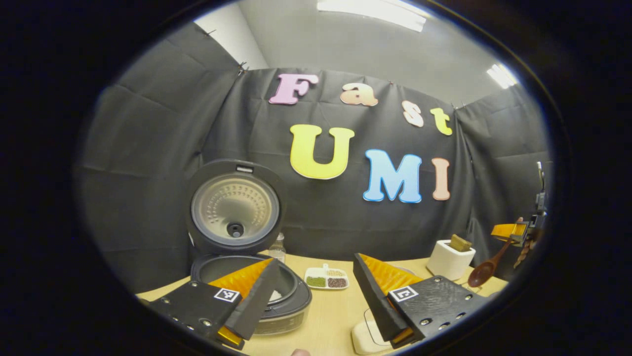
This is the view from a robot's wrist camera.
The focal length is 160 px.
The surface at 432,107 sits 33 inches from the camera.
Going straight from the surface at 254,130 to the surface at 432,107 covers 51 inches.
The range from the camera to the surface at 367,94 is 35 inches.
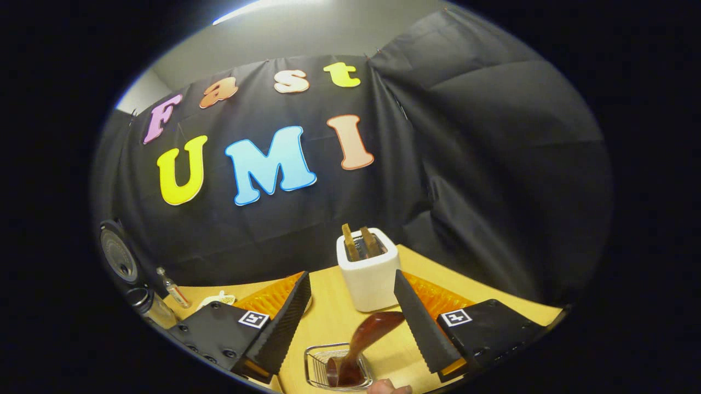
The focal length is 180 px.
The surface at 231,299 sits 16 inches from the camera.
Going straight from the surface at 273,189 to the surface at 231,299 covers 20 inches.
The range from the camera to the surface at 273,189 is 25 inches.
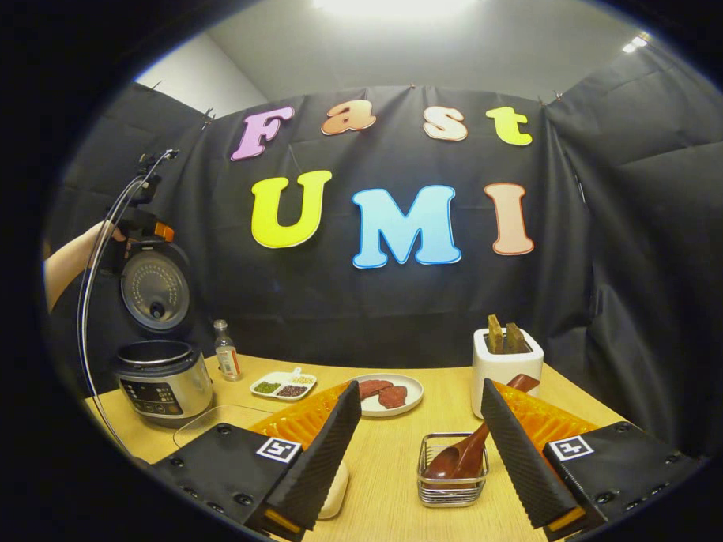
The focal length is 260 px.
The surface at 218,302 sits 34 inches from the camera.
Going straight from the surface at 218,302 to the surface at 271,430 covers 37 inches.
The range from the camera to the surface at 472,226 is 31 inches.
